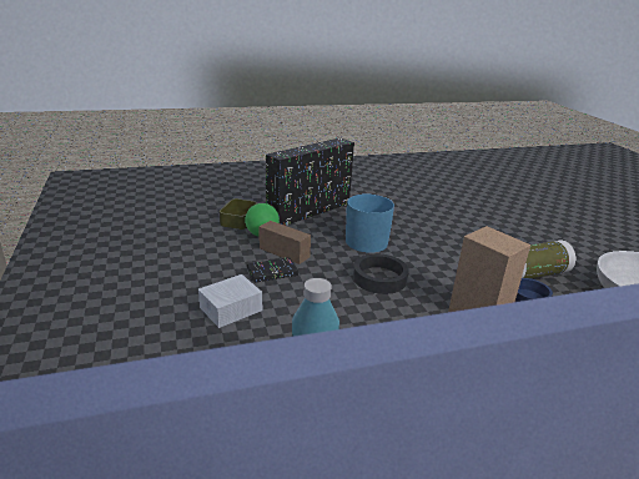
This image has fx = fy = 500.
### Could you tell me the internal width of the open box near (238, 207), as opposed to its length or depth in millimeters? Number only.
54

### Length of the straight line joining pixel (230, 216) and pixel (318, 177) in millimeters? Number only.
203

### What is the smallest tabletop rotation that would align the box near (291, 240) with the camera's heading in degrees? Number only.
58

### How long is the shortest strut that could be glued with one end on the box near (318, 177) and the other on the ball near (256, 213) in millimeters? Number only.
12

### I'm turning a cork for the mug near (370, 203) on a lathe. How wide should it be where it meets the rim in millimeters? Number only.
87

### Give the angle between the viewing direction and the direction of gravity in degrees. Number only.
62

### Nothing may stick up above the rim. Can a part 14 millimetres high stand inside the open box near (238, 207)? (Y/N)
Y

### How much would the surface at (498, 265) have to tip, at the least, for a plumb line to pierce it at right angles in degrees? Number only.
90

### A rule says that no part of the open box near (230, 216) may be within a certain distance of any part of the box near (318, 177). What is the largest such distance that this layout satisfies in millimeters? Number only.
24

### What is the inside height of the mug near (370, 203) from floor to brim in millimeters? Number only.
83

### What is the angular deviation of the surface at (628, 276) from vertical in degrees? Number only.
52

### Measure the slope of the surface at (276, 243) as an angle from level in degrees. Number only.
90

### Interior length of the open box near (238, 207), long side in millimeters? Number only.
75

